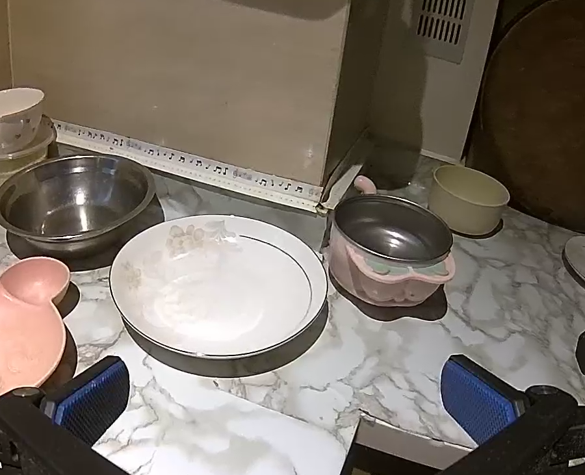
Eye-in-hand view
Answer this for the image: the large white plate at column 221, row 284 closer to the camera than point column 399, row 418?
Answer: No.
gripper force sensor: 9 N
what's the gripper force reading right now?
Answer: 9 N
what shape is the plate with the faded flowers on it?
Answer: It's a shallow oval.
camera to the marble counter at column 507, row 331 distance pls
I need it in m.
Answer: 0.474
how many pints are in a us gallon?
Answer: There are 8 pints in a us gallon.
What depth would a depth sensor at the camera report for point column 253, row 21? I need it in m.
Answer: 0.454
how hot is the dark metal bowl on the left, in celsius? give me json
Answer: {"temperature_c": null, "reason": "can't tell temperature from a photo"}
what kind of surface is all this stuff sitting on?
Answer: It's a white and grey marble-patterned countertop.
